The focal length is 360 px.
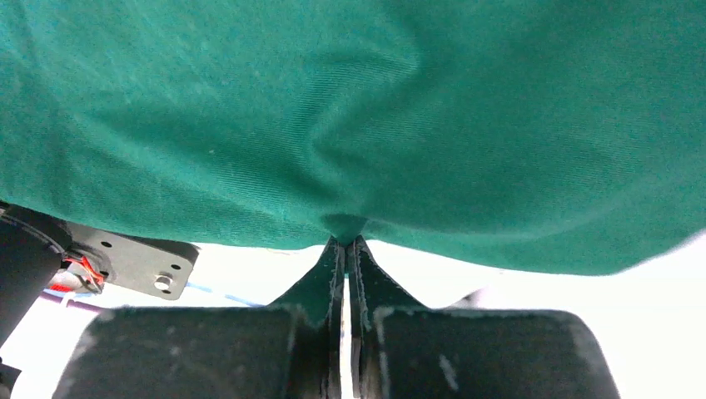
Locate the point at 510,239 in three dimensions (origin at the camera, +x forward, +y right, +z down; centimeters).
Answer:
(17.2, 7.6, 1.9)

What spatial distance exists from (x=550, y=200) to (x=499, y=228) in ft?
0.078

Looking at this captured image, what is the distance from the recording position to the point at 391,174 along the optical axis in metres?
0.150

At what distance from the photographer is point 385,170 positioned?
0.149 m

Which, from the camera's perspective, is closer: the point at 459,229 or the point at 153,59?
the point at 153,59

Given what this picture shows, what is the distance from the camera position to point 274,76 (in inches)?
5.13

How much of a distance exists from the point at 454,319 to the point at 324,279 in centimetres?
6.4

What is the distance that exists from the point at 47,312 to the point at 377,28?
0.359m

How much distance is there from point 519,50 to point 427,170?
5.4cm

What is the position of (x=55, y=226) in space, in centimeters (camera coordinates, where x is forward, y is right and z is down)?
(19.7, -16.3, 1.4)

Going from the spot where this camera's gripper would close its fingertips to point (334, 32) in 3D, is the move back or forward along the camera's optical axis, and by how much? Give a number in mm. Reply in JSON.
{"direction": "back", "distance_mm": 30}

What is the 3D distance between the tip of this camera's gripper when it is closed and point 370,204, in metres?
0.019

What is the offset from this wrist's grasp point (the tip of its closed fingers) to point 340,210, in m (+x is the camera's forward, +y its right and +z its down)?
(0.006, -0.003, -0.012)

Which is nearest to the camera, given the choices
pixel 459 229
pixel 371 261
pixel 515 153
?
pixel 371 261

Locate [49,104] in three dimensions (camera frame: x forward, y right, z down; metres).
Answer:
(0.144, -0.122, -0.039)

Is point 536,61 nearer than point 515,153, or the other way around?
point 536,61

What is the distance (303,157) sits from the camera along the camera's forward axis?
5.73 inches

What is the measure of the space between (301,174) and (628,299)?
0.195 m

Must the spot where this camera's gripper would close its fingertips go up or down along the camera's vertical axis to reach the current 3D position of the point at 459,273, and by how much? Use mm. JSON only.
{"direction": "down", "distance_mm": 29}

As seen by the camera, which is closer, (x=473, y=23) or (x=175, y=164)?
(x=473, y=23)

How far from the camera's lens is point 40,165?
159 mm

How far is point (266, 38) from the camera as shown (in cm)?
12.2

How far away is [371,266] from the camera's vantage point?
10.4cm

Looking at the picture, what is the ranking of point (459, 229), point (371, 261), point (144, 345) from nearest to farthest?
point (144, 345)
point (371, 261)
point (459, 229)

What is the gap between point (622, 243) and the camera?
7.08 inches

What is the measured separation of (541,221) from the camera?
15.9cm

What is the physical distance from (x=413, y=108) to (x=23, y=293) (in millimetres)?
214
